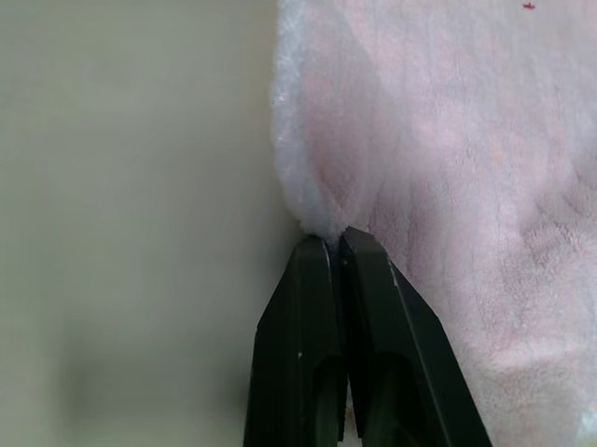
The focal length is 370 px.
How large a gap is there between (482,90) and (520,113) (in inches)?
0.68

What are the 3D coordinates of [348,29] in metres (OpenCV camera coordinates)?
(0.015, -0.055, 0.105)

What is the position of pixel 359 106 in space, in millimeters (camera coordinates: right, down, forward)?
(18, -32, 101)

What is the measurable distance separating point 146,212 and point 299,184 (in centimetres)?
3.8

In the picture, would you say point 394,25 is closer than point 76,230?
No

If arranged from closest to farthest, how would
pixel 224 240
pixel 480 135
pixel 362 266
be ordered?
pixel 362 266
pixel 224 240
pixel 480 135

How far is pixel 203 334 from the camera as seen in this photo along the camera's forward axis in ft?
0.276

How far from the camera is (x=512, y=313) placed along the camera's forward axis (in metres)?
0.102

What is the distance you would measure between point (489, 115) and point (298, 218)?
8.1 cm

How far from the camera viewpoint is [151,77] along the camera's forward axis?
0.319 feet

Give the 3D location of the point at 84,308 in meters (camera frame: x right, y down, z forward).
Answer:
(-0.047, 0.020, 0.082)

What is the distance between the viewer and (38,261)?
0.268ft

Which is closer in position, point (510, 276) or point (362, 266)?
point (362, 266)

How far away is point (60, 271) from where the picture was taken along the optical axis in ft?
0.270

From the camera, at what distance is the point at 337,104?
3.78 inches

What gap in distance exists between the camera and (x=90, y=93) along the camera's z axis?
0.092m

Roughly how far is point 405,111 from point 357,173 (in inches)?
1.15

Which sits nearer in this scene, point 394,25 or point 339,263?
point 339,263

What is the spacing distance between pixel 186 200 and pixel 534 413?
0.107 metres

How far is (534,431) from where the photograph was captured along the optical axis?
9.6cm

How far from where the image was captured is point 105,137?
0.090 metres

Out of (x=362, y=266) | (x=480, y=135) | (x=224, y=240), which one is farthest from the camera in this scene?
(x=480, y=135)

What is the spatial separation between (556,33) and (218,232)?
15.6 cm
